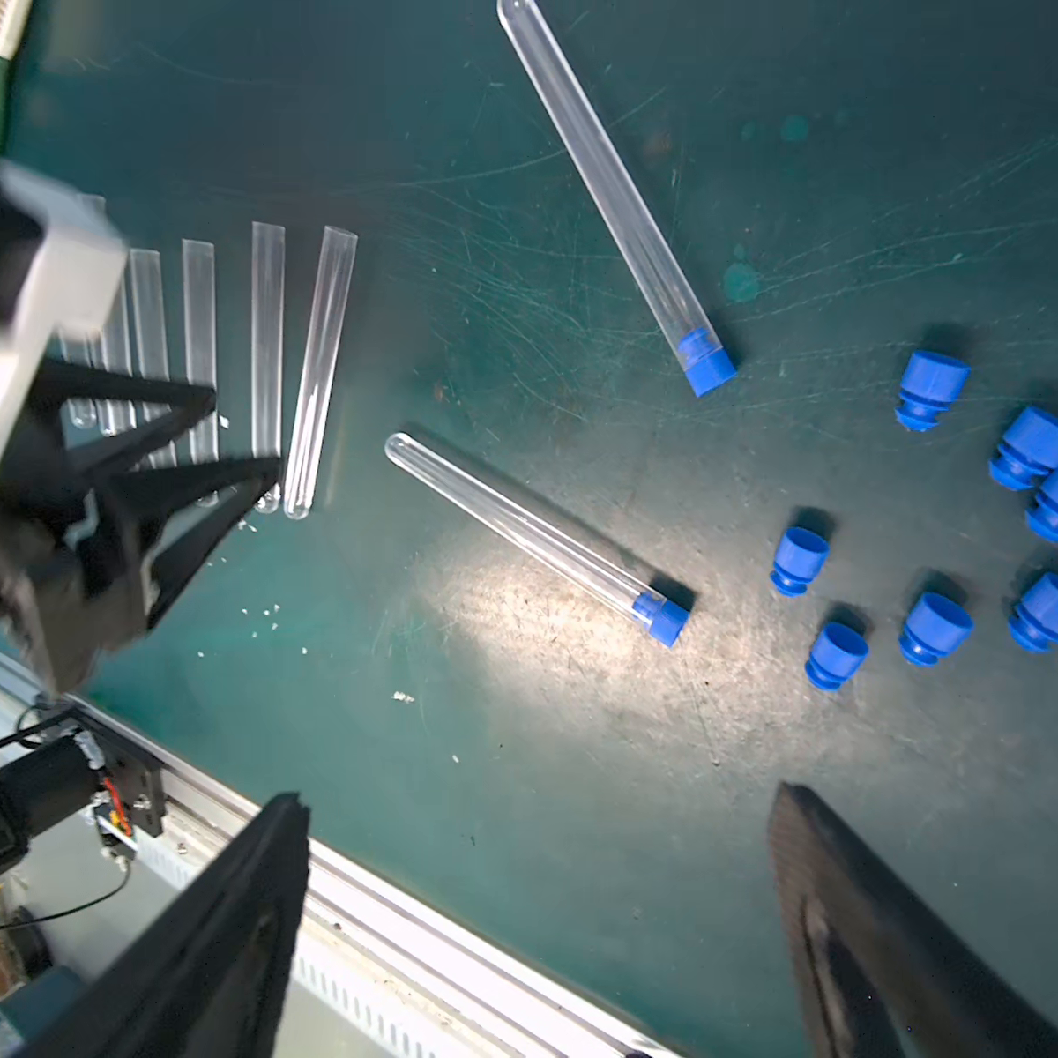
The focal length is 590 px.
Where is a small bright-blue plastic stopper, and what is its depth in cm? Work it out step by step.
Position in the image: (800, 556)
Opposite edges: (781, 594), (812, 531)
Span in pixels = sqrt((812 - 781)**2 + (594 - 531)**2) = 70 px
Real span ~ 2.3 cm
Distance from the camera = focal length * real span / span in pixels = 590 * 2.3 / 70 = 19.4 cm
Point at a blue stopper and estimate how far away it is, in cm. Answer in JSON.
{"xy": [1040, 438], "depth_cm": 16.6}
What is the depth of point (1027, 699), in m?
0.19
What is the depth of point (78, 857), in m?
0.61
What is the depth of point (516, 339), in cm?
25.6
